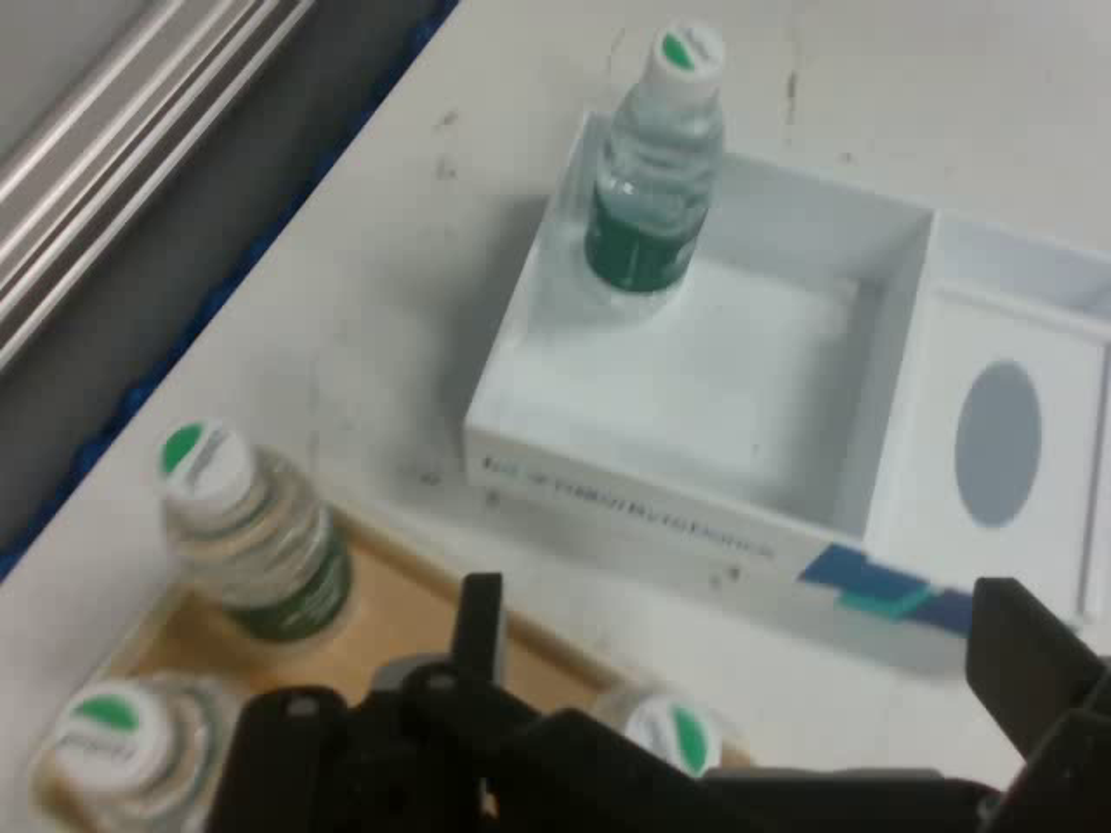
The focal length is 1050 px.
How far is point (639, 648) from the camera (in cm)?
51.9
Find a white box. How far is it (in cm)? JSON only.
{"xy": [861, 403], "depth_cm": 57.8}
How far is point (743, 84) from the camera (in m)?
0.693
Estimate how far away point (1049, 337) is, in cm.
61.6
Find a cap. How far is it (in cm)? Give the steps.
Position in the image: (113, 733)
Edge pixels: (54, 737), (174, 737)
Size in the image = 174 − 54 = 120 px
Physical size ≈ 3.6 cm
Depth = focal length × physical size ÷ size in the image = 1050 × 3.6 ÷ 120 = 31.5 cm
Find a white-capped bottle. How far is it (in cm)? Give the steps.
Position in the image: (261, 547)
Edge pixels: (194, 586), (303, 477)
Size in the image = √((303 − 194)² + (586 − 477)²) = 154 px
Physical size ≈ 5.8 cm
Depth = focal length × physical size ÷ size in the image = 1050 × 5.8 ÷ 154 = 39.5 cm
